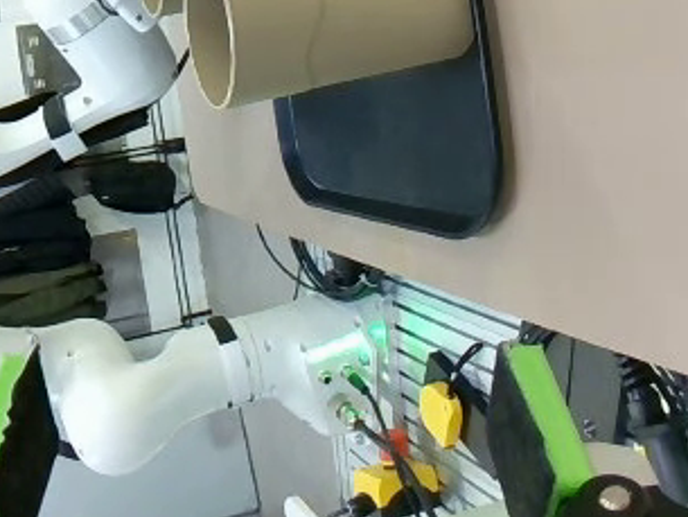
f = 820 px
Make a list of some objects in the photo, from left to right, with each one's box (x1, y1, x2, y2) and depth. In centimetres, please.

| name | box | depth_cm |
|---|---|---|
| dark hanging glove | [86, 160, 176, 214] | 406.4 |
| yellow plastic part | [352, 461, 442, 510] | 89.6 |
| yellow plastic part | [420, 382, 462, 449] | 81.3 |

